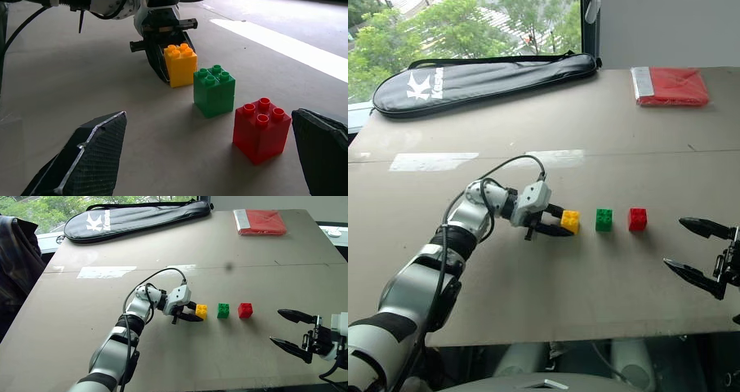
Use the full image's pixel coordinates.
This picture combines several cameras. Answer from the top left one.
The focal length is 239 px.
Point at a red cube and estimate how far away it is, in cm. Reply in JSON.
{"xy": [261, 129], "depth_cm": 17.1}
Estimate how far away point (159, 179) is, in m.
0.177
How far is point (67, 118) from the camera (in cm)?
23.9
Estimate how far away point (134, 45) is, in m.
0.311
